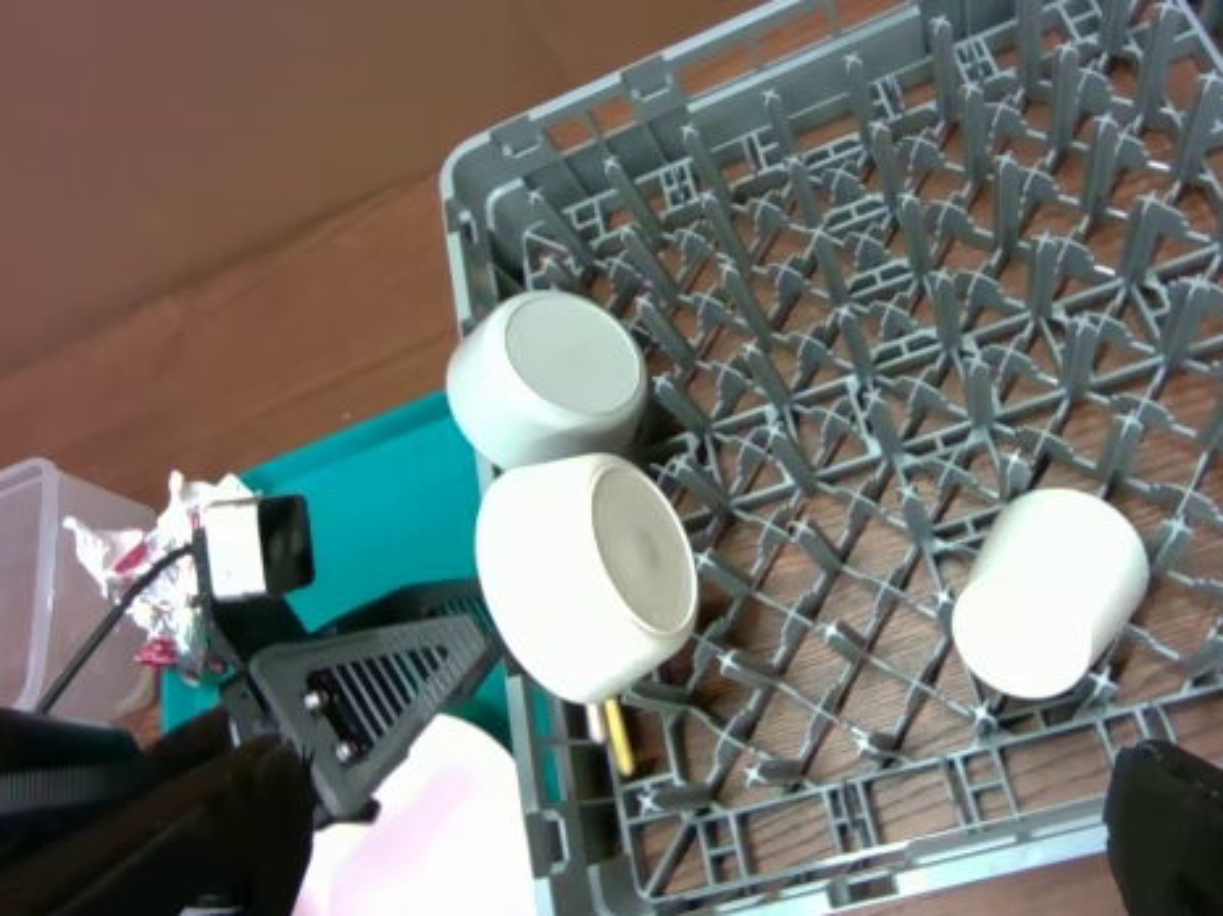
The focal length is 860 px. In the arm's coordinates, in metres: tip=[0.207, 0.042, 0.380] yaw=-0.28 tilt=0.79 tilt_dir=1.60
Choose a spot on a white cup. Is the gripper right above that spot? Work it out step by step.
White cup: pixel (1058, 583)
Where the gripper would land: (926, 759)
Error right in the image: about 0.063 m
Error up in the image: about 0.069 m
Image right, in the arm's axes = (cos(yaw), sin(yaw)) = (cos(-0.28), sin(-0.28)) = (0.961, -0.276)
Image up, in the arm's axes = (-sin(yaw), cos(yaw)) = (0.276, 0.961)
Move = error right * image right + error up * image up = 0.063 * (0.961, -0.276) + 0.069 * (0.276, 0.961) = (0.080, 0.049) m
New position = tip + move = (0.207, 0.042) + (0.080, 0.049) = (0.287, 0.091) m
Length of the move = sqrt(0.080^2 + 0.049^2) = 0.094 m
Lined up (within 0.02 m)? 0.094 >= 0.02, so no
